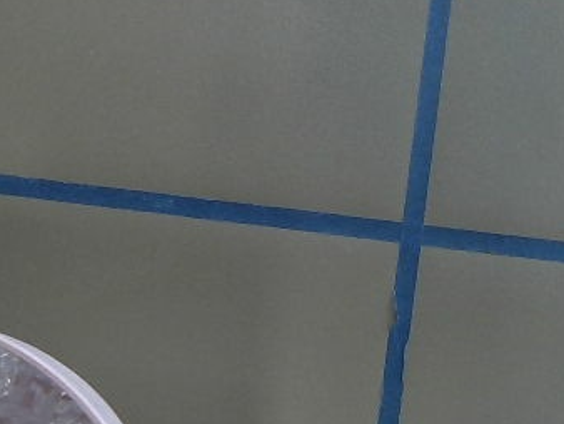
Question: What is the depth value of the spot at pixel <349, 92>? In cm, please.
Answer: 37.9 cm or so.

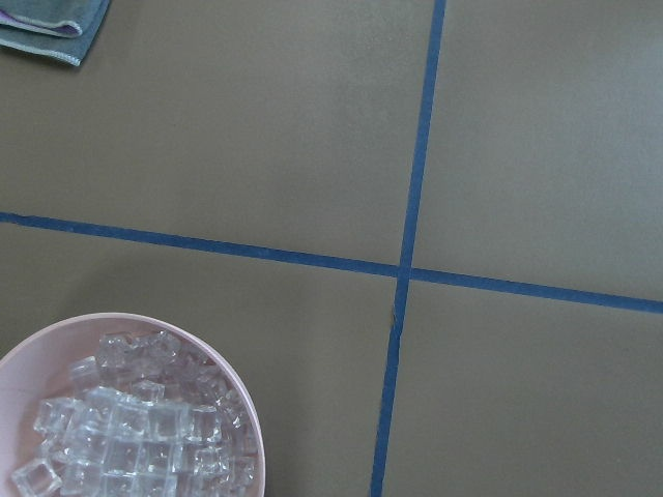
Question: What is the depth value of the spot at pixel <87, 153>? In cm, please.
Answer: 42.4 cm or so.

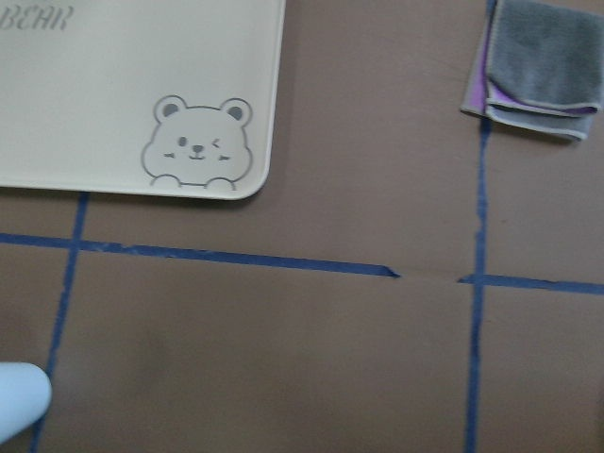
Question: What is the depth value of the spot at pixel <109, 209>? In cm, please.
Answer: 43.9 cm or so.

